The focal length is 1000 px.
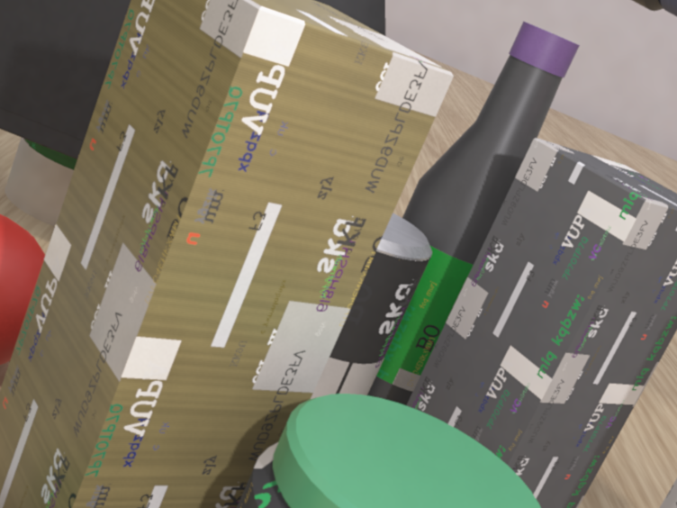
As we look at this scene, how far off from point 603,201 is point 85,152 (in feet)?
0.675

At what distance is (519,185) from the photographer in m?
0.441

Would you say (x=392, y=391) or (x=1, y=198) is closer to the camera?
(x=392, y=391)

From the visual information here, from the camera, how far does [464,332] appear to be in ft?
1.491

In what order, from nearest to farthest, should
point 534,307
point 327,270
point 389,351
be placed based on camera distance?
1. point 327,270
2. point 534,307
3. point 389,351

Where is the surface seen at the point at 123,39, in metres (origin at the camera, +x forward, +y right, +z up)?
(0.314, -0.067, 0.067)

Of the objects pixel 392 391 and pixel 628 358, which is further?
pixel 392 391

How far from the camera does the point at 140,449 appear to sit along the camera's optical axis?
11.95 inches

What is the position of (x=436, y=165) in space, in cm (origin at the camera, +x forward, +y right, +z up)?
(51.3, 5.0, 4.5)

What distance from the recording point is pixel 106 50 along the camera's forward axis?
53.4 centimetres

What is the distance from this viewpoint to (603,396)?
442 millimetres

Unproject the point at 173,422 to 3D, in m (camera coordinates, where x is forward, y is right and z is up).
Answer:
(0.305, -0.050, -0.051)

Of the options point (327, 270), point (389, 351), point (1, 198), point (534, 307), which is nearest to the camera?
point (327, 270)

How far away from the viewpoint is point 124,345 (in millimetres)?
288

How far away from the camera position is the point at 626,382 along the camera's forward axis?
0.447 metres

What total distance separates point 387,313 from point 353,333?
0.019m

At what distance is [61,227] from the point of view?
33.2cm

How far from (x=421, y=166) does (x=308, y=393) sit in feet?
3.400

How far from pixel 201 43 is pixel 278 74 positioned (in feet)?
0.084

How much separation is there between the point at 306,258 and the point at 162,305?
47 millimetres

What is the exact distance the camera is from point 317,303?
0.314 meters

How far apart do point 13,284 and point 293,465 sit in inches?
7.77
